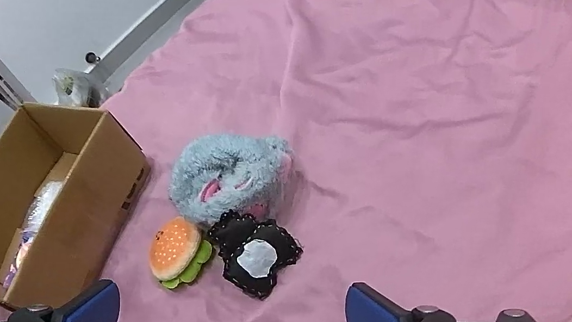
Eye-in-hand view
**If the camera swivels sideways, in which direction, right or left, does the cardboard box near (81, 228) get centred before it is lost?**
Left

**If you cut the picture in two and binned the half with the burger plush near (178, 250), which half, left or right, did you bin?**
Left

